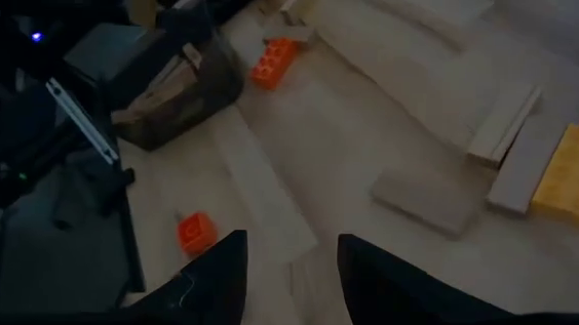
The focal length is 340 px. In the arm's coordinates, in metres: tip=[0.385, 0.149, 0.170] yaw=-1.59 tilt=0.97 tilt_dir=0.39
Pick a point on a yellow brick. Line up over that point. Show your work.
Yellow brick: at (562, 198)
Spot straight below the gripper: (400, 311)
Offset right in the image ≈ 0.114 m
Offset up in the image ≈ 0.060 m
Image right, in the arm's axes = (cos(yaw), sin(yaw)) = (cos(-1.59), sin(-1.59)) = (-0.019, -1.000)
Image up, in the arm's axes = (-sin(yaw), cos(yaw)) = (1.000, -0.019)
Move = offset right × image right + offset up × image up = 0.114 × (-0.019, -1.000) + 0.060 × (1.000, -0.019) = (0.058, -0.115) m
Goal = tip + move = (0.385, 0.149) + (0.058, -0.115) = (0.443, 0.034) m
Length of the move = √(0.058² + (-0.115)²) = 0.129 m
Lined up before moving (within 0.02 m)? 0.129 ≥ 0.02, so no
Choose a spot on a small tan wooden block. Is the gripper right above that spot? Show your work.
Small tan wooden block: at (431, 201)
Spot straight below the gripper: (400, 311)
Offset right in the image ≈ 0.040 m
Offset up in the image ≈ 0.077 m
Image right, in the arm's axes = (cos(yaw), sin(yaw)) = (cos(-1.59), sin(-1.59)) = (-0.019, -1.000)
Image up, in the arm's axes = (-sin(yaw), cos(yaw)) = (1.000, -0.019)
Move = offset right × image right + offset up × image up = 0.040 × (-0.019, -1.000) + 0.077 × (1.000, -0.019) = (0.076, -0.041) m
Goal = tip + move = (0.385, 0.149) + (0.076, -0.041) = (0.461, 0.108) m
Length of the move = √(0.076² + (-0.041)²) = 0.086 m
Lined up (within 0.02 m)? 0.086 ≥ 0.02, so no
